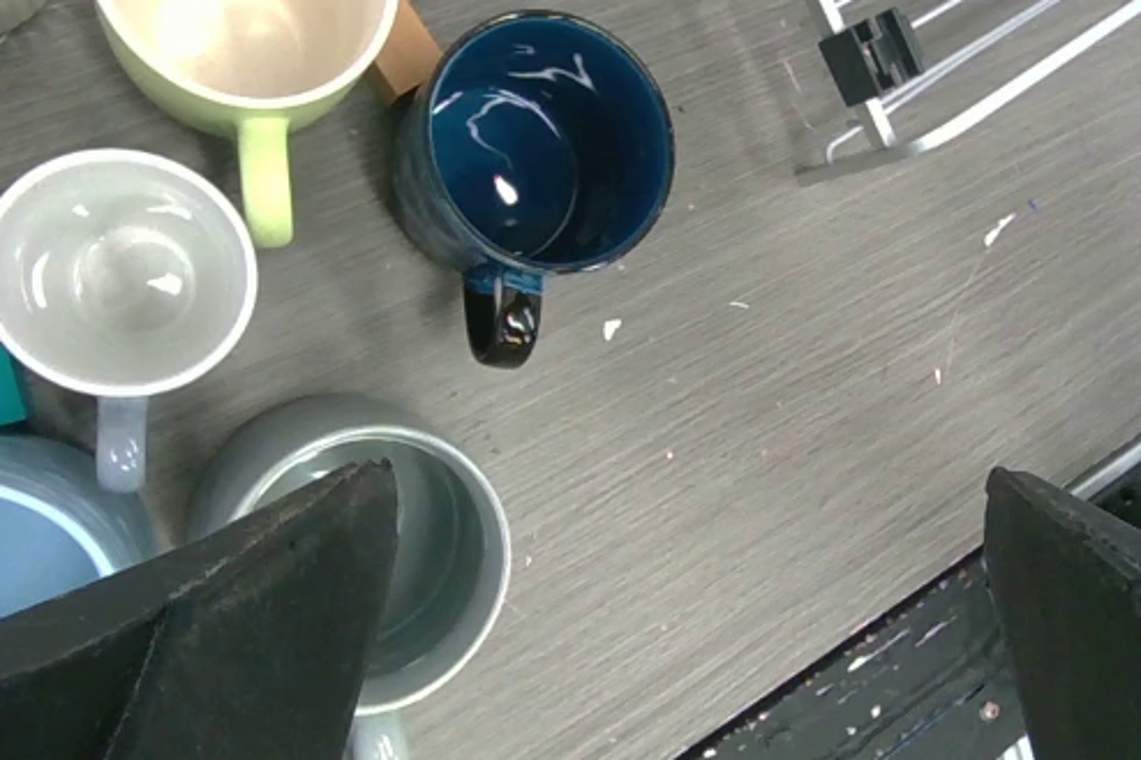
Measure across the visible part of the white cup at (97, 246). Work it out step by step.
Actual span ≈ 6.8 cm
Edge pixels: (41, 166), (191, 380)
Span in pixels = √((191 − 41)² + (380 − 166)²) = 261 px
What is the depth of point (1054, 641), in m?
0.12
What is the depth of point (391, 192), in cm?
39.2
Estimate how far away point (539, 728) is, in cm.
42.4
